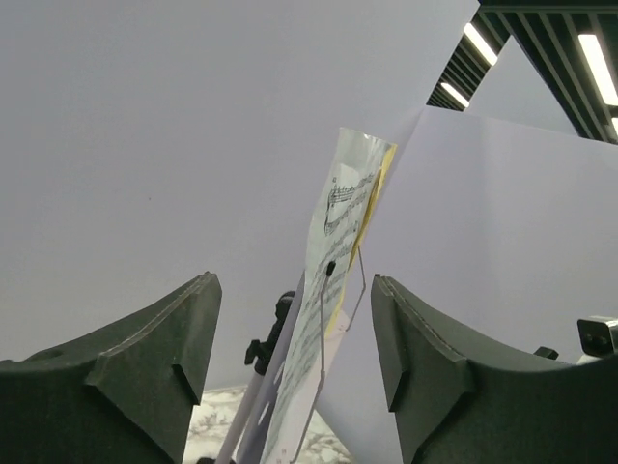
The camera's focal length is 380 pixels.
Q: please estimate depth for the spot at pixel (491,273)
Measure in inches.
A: About 32.9 in
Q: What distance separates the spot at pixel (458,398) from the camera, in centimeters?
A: About 6.5 cm
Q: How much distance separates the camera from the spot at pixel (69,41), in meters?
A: About 0.554 m
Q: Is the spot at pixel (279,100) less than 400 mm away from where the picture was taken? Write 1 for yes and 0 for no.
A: 0
